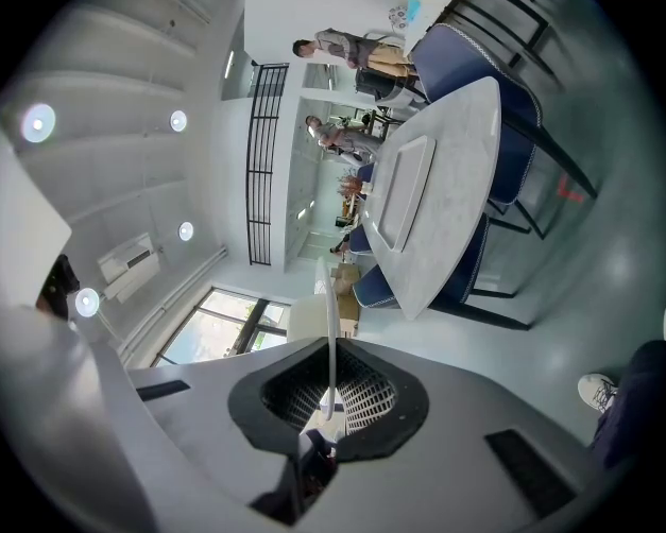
By my estimate, the point at <286, 117> is 3.0m from the camera.
Looking through the camera, the point at <215, 187> is about 4.0m away.
Of the point at <266, 190> and the point at <411, 126>, the more remote from the camera is the point at <266, 190>.
From the viewpoint of this photo, the point at <330, 359> is 0.1m away.
